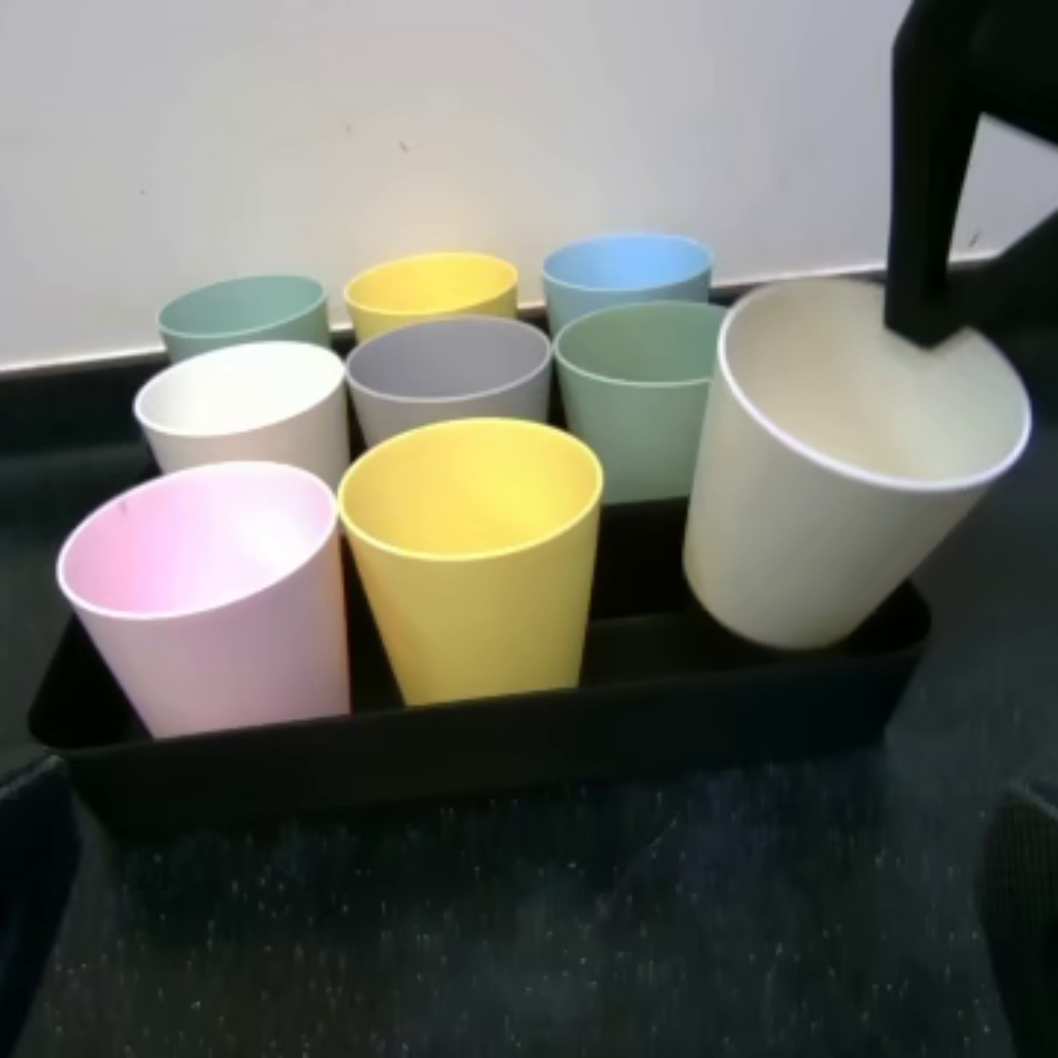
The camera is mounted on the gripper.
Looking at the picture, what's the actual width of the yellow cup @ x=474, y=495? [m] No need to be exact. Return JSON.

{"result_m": 0.06}

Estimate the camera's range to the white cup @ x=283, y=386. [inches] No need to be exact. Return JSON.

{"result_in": 14}

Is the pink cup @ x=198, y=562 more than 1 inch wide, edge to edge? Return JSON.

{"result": true}

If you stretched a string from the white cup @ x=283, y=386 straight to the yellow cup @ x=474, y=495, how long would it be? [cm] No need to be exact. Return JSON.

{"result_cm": 10}

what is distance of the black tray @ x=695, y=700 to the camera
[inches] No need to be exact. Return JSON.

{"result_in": 10}

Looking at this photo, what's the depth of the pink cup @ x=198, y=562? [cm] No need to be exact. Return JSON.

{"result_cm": 28}

